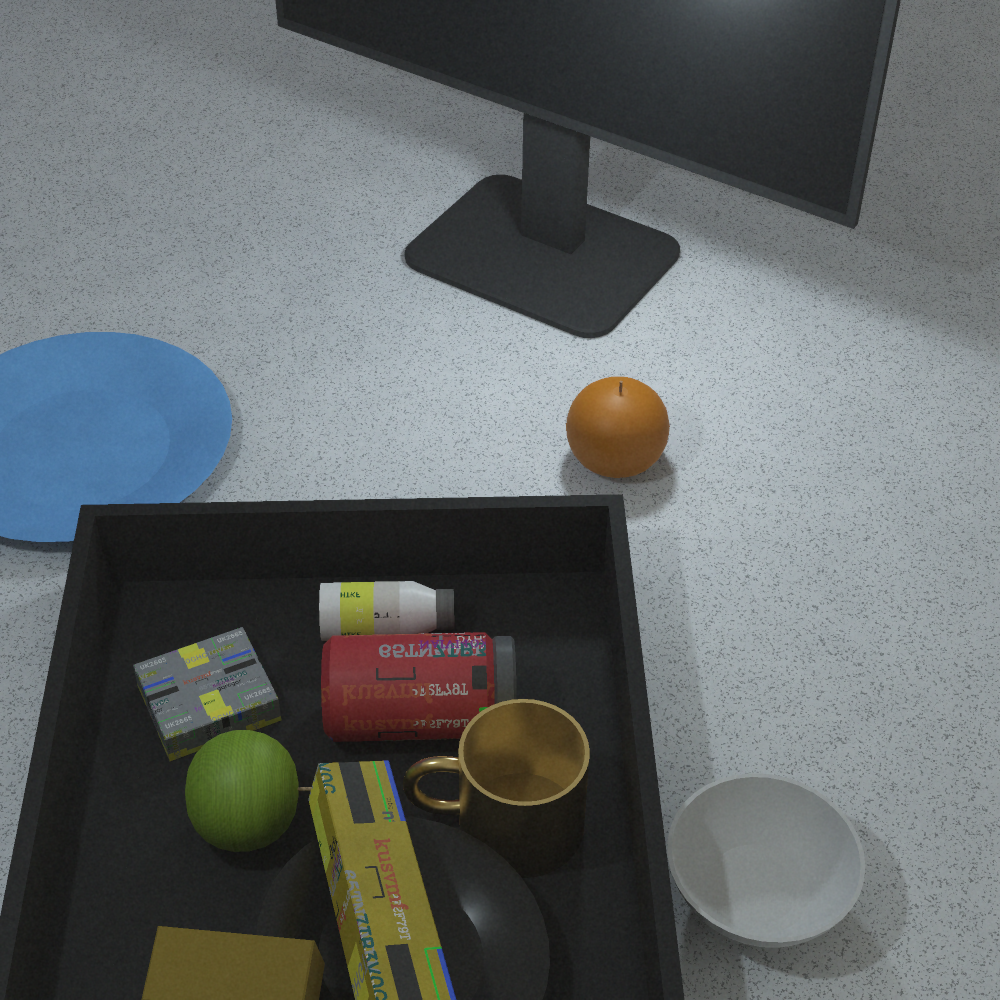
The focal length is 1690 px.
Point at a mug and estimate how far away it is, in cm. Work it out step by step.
Location: (516, 769)
Endpoints: (474, 836), (559, 709)
Size in pixels = √((559 - 474)² + (836 - 709)²) = 153 px
True size ≈ 9.8 cm
Depth = focal length × true size / size in pixels = 1690 × 9.8 / 153 = 108.2 cm
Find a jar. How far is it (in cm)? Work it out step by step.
Location: (412, 684)
Endpoints: (321, 689), (515, 684)
Size in pixels = √((515 - 321)² + (689 - 684)²) = 194 px
True size ≈ 13.0 cm
Depth = focal length × true size / size in pixels = 1690 × 13.0 / 194 = 113.2 cm
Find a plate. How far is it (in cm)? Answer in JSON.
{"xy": [102, 428], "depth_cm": 140.8}
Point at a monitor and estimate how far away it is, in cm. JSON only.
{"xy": [638, 91], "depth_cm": 140.0}
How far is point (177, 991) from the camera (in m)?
0.945
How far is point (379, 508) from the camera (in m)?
1.245
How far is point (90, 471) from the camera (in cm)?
137.1
